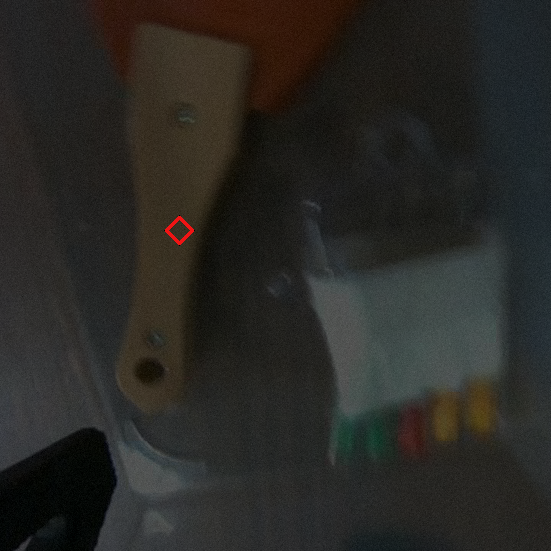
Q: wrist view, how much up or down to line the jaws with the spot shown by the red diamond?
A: 0.016 m up.
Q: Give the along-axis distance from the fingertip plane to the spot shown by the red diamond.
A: 0.084 m.
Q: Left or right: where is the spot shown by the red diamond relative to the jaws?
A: Left, I think.
